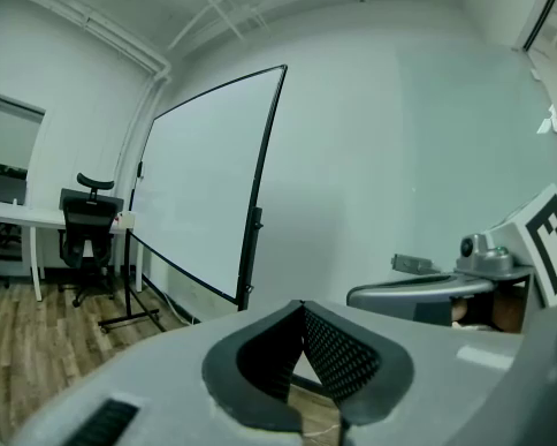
**Question:** Point to a whiteboard, then give the depth in centimetres.
**Answer:** (x=210, y=190), 66.0cm

**Question:** Find the depth of the spot at (x=399, y=263).
**Answer:** In this image, the depth of the spot at (x=399, y=263) is roughly 66.6cm.

**Question:** the depth at the spot at (x=402, y=130)?
**Answer:** In camera coordinates, the spot at (x=402, y=130) has a depth of 77.3cm.

